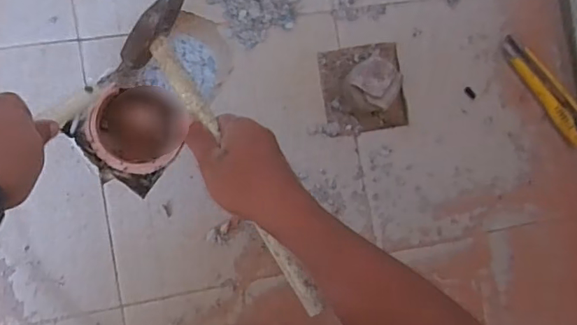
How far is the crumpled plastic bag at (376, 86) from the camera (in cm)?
58.5
